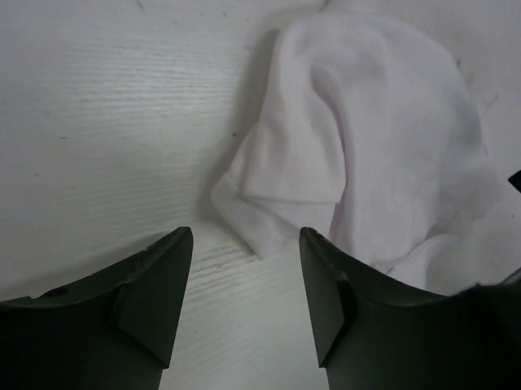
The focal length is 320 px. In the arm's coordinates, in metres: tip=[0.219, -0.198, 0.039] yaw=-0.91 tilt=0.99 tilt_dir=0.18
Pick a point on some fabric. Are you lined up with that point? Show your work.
Fabric: pixel (420, 172)
Spot straight below the gripper: (216, 228)
Error right in the image ≈ 0.192 m
Error up in the image ≈ 0.034 m
Image right, in the arm's axes = (cos(yaw), sin(yaw)) = (cos(-0.91), sin(-0.91)) = (0.614, -0.790)
Image up, in the arm's axes = (-sin(yaw), cos(yaw)) = (0.790, 0.614)
Move = error right × image right + error up × image up = 0.192 × (0.614, -0.790) + 0.034 × (0.790, 0.614) = (0.145, -0.131) m
New position = tip + move = (0.219, -0.198) + (0.145, -0.131) = (0.364, -0.329) m
Length of the move = √(0.145² + (-0.131)²) = 0.195 m
Lined up (within 0.02 m)? 0.195 ≥ 0.02, so no
